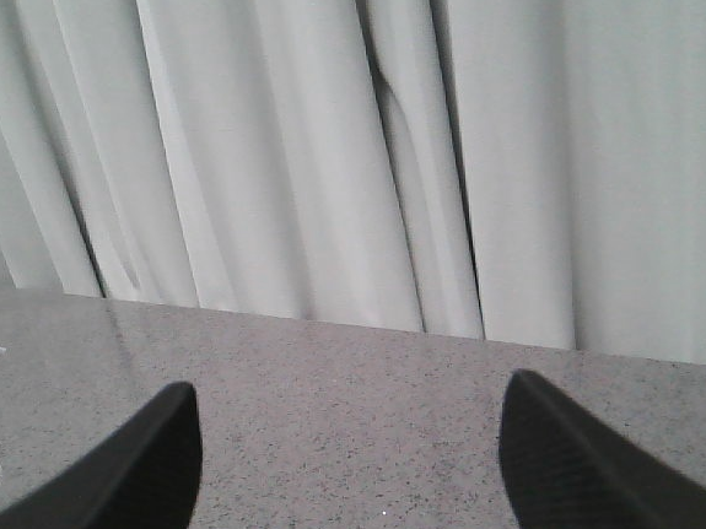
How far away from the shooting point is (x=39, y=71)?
2.960 ft

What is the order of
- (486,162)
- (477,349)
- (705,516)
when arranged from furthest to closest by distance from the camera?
(477,349) → (486,162) → (705,516)

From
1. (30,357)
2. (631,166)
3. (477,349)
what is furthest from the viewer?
(30,357)

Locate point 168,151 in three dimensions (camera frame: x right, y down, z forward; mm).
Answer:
(-243, -149, 794)

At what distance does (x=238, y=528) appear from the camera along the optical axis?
46.6 centimetres

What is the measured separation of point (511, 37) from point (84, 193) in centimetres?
69.4

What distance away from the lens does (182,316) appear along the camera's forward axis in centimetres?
88.2

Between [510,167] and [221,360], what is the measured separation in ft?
1.322

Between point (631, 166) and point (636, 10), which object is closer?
point (636, 10)

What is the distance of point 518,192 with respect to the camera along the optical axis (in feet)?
1.931

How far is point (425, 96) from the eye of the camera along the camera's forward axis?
599 millimetres

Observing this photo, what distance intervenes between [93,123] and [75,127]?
0.085 m

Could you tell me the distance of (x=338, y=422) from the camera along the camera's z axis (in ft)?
1.877

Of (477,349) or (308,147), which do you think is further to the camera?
(308,147)

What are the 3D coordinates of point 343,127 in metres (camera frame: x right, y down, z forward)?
(-0.011, -0.151, 0.658)

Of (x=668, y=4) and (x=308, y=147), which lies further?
(x=308, y=147)

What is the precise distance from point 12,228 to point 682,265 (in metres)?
1.043

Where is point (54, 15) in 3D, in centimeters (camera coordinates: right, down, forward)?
(-40.5, -33.9, 81.8)

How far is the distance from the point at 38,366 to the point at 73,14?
1.504ft

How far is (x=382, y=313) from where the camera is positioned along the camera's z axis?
2.407 feet

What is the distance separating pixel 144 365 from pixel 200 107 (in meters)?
0.326

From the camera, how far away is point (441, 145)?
611mm

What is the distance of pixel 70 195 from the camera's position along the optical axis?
98.9 centimetres
